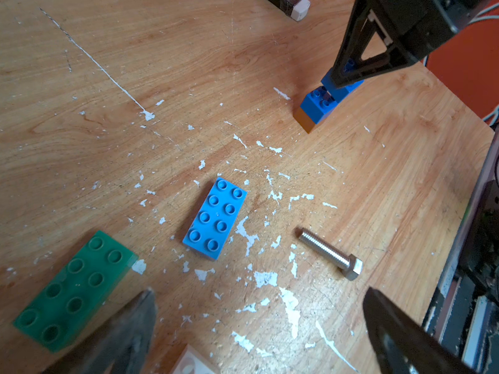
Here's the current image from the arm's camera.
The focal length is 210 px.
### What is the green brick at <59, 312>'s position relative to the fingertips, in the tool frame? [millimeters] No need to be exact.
126mm to the left, 42mm down, 21mm forward.

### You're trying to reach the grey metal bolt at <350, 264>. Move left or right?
Right.

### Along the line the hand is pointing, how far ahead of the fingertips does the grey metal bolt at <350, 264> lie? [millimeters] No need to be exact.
About 86mm.

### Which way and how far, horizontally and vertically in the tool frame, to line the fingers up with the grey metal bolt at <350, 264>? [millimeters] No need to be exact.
91mm to the right, 73mm down.

